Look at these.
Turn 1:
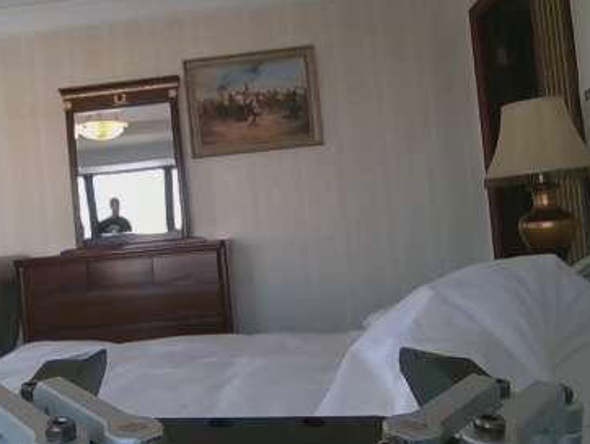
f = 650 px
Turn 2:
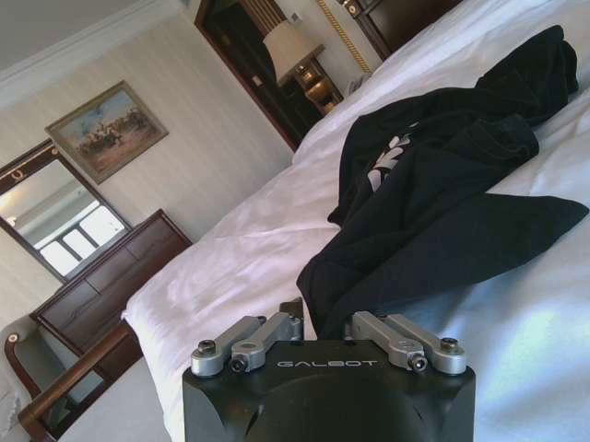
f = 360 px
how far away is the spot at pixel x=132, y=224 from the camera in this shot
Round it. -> 11 feet
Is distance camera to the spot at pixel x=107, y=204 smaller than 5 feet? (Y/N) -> N
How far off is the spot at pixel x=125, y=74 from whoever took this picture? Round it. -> 11 feet
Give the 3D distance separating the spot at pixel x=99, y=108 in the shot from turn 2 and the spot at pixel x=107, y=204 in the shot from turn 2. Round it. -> 3 feet
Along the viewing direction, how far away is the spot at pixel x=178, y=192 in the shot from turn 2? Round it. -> 11 feet
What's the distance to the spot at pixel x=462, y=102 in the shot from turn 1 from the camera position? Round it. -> 13 feet
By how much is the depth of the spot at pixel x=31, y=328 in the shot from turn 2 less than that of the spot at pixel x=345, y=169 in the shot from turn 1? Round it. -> 5 feet
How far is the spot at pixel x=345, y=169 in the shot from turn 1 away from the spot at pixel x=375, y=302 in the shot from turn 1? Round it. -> 3 feet
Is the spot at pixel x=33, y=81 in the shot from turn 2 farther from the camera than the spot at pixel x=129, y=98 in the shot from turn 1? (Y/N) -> N
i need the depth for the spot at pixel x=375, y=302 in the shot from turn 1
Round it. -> 13 feet
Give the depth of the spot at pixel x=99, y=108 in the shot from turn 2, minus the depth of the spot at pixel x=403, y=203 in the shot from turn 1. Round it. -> -2 feet
